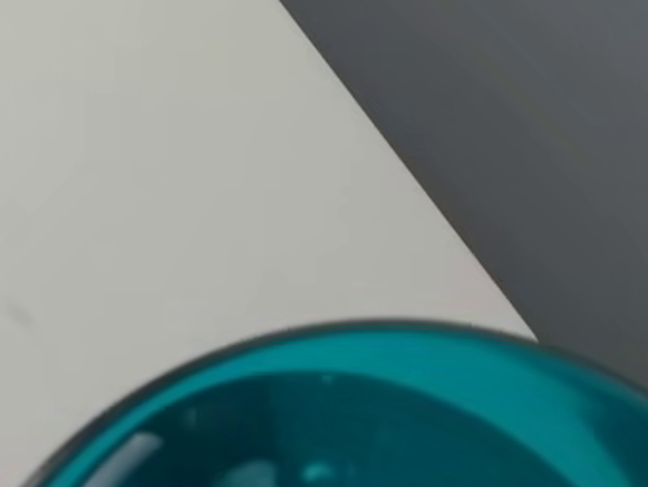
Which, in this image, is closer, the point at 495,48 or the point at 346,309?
the point at 346,309

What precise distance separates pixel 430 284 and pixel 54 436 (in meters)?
0.11

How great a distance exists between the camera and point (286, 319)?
0.959ft

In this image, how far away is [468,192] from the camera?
0.51 meters

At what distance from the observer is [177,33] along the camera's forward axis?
319mm

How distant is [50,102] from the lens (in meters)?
0.29

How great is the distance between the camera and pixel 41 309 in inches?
10.61

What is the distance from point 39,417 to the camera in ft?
0.85

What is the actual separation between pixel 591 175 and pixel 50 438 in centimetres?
27.0

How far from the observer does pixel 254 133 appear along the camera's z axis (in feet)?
1.03

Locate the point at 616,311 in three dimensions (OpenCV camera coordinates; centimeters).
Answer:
(11.9, 2.8, 47.4)

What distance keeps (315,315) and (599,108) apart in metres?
0.20

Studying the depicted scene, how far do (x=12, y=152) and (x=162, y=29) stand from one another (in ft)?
0.19

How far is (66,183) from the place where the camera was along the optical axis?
11.26 inches

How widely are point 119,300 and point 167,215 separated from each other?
2.7 cm

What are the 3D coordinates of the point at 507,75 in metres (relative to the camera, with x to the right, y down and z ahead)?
(0.074, -0.068, 0.470)

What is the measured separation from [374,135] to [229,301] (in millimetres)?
72

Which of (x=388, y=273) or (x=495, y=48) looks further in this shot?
(x=495, y=48)

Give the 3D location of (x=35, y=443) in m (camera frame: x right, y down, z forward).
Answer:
(-0.062, 0.043, 0.256)

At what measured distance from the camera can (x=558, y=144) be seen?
465 millimetres

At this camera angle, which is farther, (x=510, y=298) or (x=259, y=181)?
(x=510, y=298)
